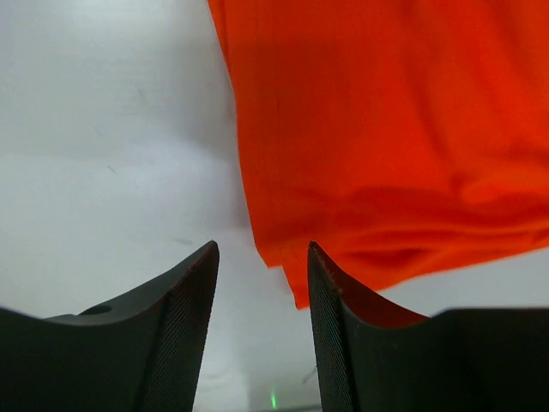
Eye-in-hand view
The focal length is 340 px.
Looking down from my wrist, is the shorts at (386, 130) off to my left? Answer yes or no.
no
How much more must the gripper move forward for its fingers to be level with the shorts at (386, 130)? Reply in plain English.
Only counting the approach direction, the shorts at (386, 130) is forward of the fingertip plane by 5.2cm.
